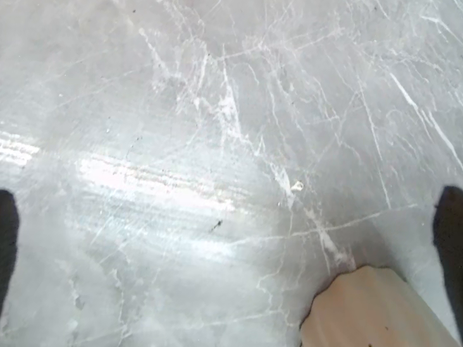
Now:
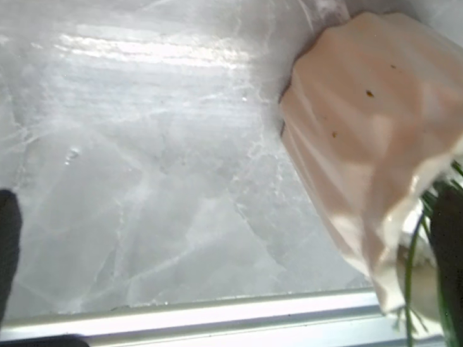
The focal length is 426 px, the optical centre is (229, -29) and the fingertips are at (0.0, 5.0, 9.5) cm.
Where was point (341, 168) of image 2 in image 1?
out of view
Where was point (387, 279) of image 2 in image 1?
out of view
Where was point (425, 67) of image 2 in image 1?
[407, 331]
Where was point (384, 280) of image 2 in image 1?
out of view
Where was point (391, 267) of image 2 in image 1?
out of view
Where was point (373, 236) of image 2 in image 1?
out of view
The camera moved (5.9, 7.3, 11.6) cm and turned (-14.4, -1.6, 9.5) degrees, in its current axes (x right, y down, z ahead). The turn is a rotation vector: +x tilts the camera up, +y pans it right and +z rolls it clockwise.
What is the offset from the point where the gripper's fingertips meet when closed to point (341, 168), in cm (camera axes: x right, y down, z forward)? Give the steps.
Match in image 1: out of view, so can't triangulate
Depth ≈ 14.8 cm
Right of the camera ≈ 3.9 cm
Down from the camera ≈ 6.4 cm
From the fingertips = (right, down, depth) − fingertips = (3.9, 6.4, 14.8) − (0.0, 5.0, 9.5) = (3.9, 1.4, 5.3) cm
Between the fingers? no
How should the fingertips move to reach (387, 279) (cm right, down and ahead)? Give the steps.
Match in image 1: out of view, so can't triangulate
Depth ≈ 13.4 cm
Right of the camera ≈ 5.0 cm
Down from the camera ≈ 9.1 cm
From the fingertips = (right, down, depth) − fingertips = (5.0, 9.1, 13.4) − (0.0, 5.0, 9.5) = (5.0, 4.1, 3.9) cm
Between the fingers? no
